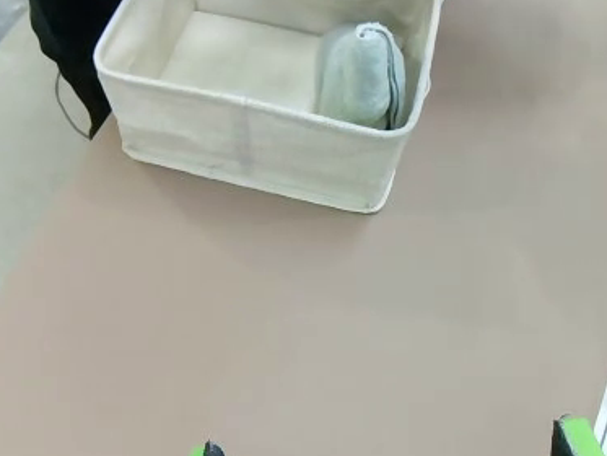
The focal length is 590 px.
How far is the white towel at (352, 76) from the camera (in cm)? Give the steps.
True span ≈ 7.6 cm
Endpoints: (318, 76), (404, 76)
Span in the image = 404 - 318 = 86 px
Distance from the camera = focal length * true span / span in the image = 590 * 7.6 / 86 = 52.1 cm
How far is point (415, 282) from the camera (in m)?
0.571
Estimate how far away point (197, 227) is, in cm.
56.5
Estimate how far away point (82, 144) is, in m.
1.537
